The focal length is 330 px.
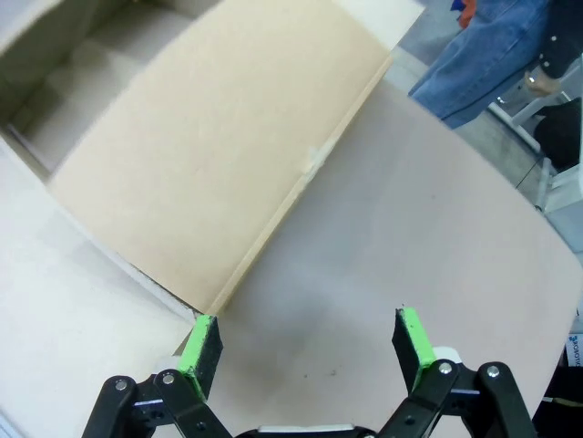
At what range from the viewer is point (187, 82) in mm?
181

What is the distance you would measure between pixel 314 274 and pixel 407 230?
106 millimetres

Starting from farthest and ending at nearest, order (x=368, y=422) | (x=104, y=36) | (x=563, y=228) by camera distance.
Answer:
(x=563, y=228) > (x=104, y=36) > (x=368, y=422)

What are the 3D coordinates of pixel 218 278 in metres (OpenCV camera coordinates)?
(-0.042, 0.030, 0.184)

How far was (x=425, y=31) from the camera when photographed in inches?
56.23

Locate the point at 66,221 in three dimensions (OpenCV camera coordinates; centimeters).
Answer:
(-15.0, -0.4, 18.3)

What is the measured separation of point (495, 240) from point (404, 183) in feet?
0.434

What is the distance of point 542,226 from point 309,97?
0.361 meters

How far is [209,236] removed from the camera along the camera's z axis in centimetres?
18.3

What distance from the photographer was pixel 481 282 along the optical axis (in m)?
0.321

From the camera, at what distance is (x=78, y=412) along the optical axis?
0.484 ft

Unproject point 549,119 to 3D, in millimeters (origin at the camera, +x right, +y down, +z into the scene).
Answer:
(1332, -552, 1273)

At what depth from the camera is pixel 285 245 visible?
302 mm

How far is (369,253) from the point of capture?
12.24 inches

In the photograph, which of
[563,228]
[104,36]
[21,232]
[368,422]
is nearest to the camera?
[21,232]

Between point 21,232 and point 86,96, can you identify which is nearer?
point 21,232

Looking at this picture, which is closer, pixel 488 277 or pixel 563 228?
pixel 488 277

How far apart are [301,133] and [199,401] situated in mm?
167

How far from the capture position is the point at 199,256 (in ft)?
0.594

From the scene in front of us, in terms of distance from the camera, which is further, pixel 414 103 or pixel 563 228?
pixel 563 228

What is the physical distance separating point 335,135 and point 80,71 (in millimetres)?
324

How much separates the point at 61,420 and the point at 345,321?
0.247 meters

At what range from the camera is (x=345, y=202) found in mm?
318
